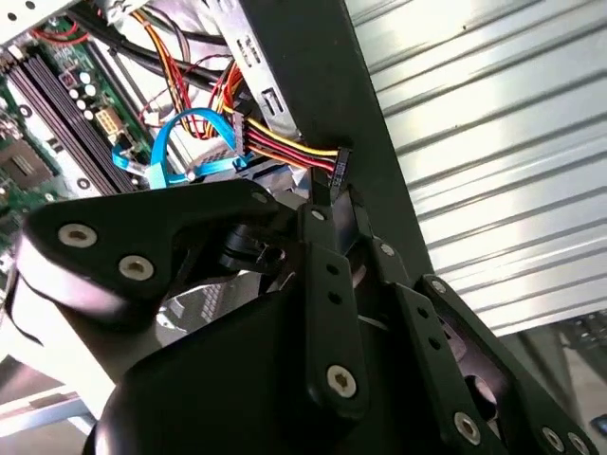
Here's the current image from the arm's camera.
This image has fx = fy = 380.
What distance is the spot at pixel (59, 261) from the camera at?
6 centimeters
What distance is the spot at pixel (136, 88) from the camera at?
31 centimeters
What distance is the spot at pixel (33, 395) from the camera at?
28 centimeters
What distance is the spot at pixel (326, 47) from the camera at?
15 centimeters
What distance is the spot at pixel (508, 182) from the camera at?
37 centimeters
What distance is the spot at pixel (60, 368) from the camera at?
7 centimeters
